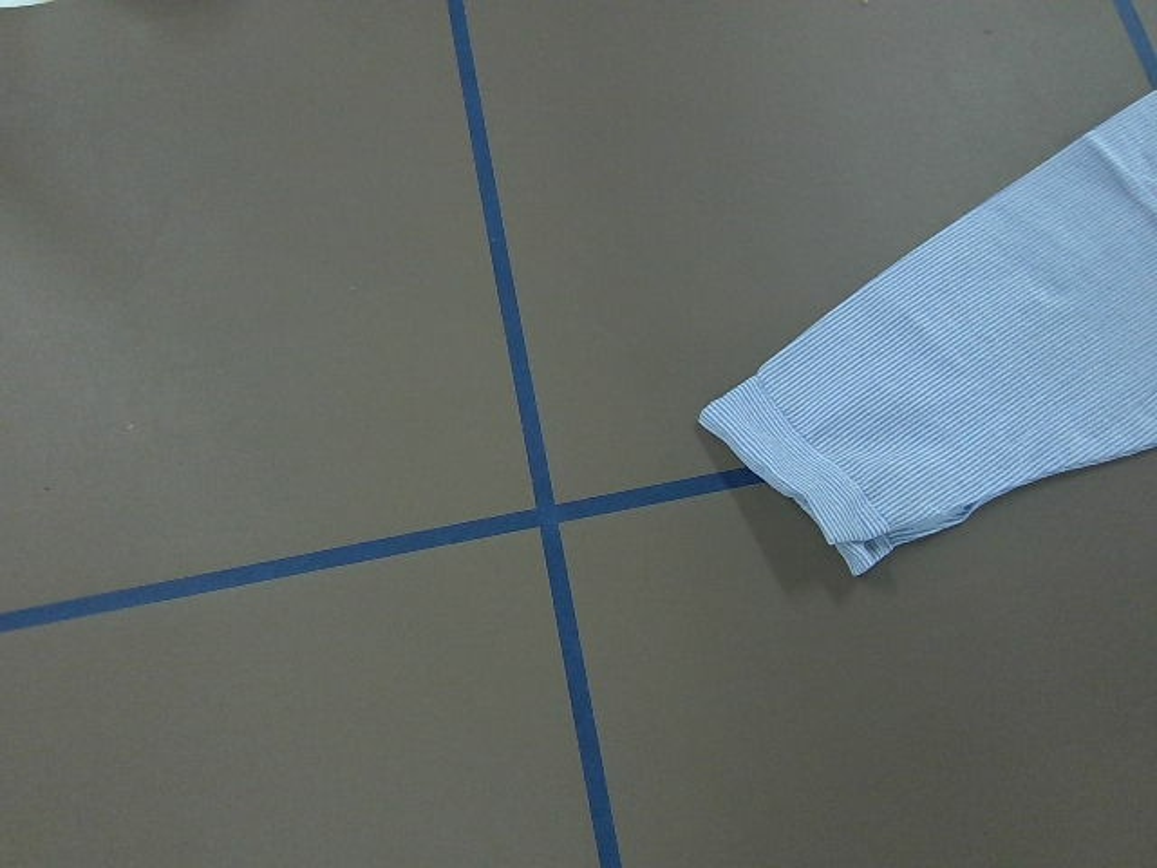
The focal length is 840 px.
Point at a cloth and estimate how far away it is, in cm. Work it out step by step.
Location: (989, 369)
Endpoints: (921, 247), (1069, 469)
Apparent size = sqrt((1069 - 921)^2 + (469 - 247)^2) = 267 px
True size ≈ 14.2 cm
Distance from the camera = focal length * true size / apparent size = 840 * 14.2 / 267 = 44.7 cm
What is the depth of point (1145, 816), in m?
0.39
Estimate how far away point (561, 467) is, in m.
0.45
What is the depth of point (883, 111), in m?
0.49
